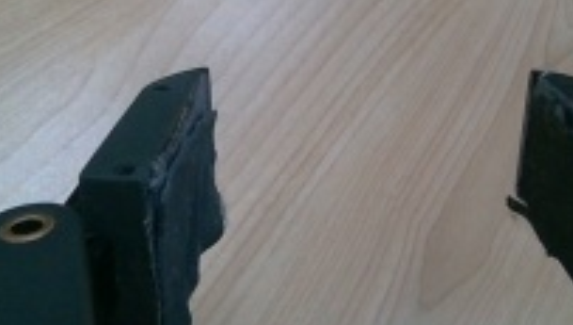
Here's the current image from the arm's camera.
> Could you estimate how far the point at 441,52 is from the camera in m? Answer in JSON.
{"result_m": 0.243}
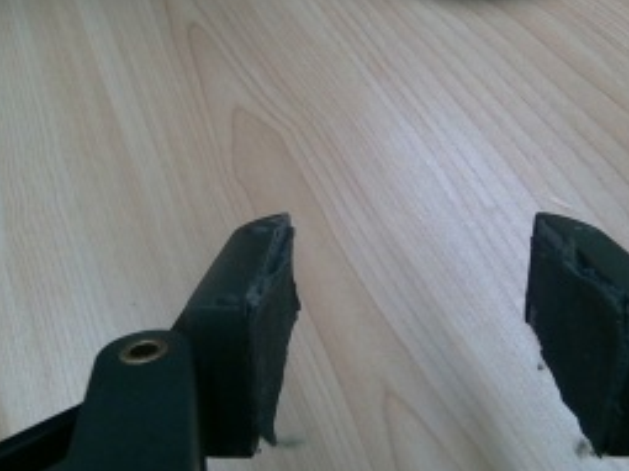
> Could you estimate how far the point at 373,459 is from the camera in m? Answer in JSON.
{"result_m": 0.154}
